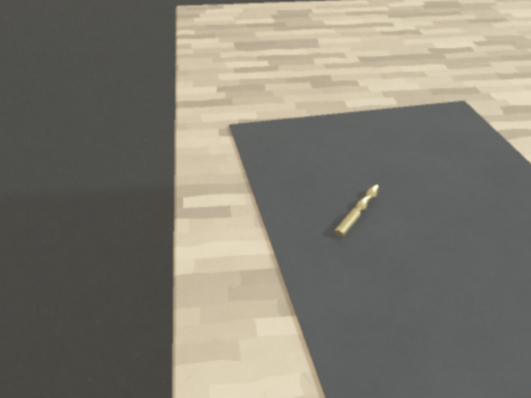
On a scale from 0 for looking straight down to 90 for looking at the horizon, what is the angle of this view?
55°
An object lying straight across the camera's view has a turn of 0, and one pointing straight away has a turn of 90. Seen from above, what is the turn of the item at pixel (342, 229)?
59°
